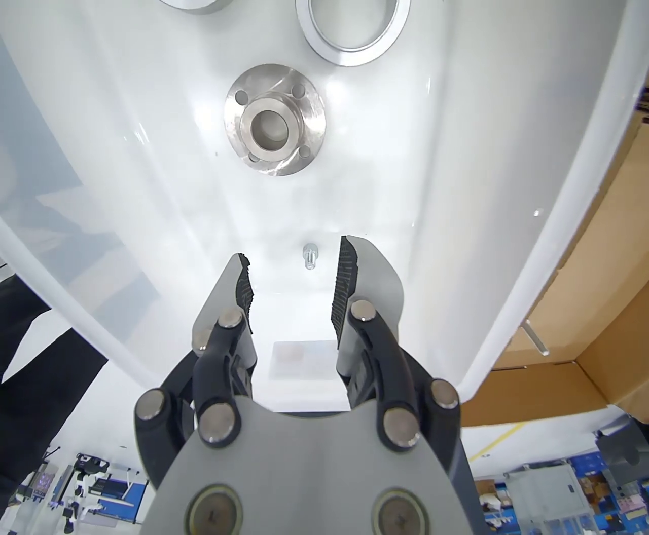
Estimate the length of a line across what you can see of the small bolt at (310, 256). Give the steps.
Actual size ≈ 2.1 cm
Endpoints: (310, 243), (310, 270)
Apparent size = 270 − 243 = 27 px
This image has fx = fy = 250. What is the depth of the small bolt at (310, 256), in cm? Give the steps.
Depth = focal length × actual size / apparent size = 250 × 2.1 / 27 = 19.4 cm
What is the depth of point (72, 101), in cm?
13.2
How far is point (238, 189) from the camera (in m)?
0.17
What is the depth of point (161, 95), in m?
0.13
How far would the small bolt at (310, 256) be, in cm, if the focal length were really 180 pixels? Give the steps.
Depth = focal length × actual size / apparent size = 180 × 2.1 / 27 = 14.0 cm
